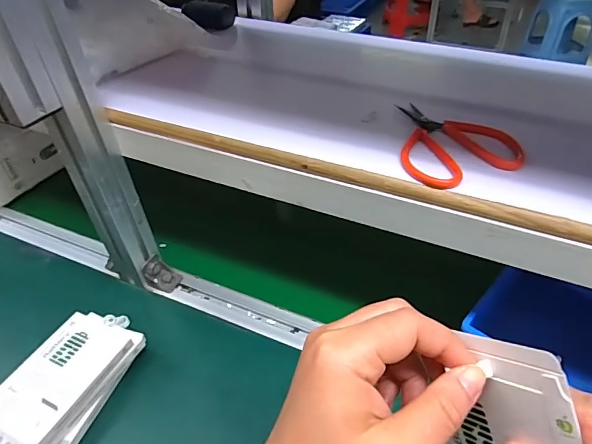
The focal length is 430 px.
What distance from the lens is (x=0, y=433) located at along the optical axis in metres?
0.399

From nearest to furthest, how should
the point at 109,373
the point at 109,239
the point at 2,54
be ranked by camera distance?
the point at 2,54, the point at 109,373, the point at 109,239

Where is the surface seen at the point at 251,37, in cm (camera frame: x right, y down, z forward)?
(-6.2, -26.7, 62.1)

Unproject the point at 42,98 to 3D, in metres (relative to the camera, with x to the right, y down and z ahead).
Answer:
(-0.212, -0.105, 0.377)

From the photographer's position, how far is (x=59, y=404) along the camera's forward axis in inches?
16.25

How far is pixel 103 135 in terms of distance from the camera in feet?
1.443

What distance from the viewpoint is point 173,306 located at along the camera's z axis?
21.38 inches

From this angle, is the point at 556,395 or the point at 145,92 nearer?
the point at 556,395

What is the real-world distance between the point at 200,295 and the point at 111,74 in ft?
0.911

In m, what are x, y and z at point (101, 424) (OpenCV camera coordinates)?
(-0.190, 0.200, 0.452)

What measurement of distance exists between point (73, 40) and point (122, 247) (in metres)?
0.229

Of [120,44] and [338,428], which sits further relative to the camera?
[120,44]

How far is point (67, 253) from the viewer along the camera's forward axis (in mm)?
617

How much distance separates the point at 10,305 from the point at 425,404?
0.534m

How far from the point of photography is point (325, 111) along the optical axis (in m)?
0.713

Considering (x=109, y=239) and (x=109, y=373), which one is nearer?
(x=109, y=373)

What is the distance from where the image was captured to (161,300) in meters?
0.552

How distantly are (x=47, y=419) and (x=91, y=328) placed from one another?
9.5 cm

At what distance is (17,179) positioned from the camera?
68.2cm

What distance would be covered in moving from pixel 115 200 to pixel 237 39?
29.0 cm

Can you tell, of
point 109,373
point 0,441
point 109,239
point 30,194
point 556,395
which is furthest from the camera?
point 30,194

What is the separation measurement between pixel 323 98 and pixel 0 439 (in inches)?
22.69

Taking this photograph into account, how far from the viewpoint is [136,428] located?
43.5cm
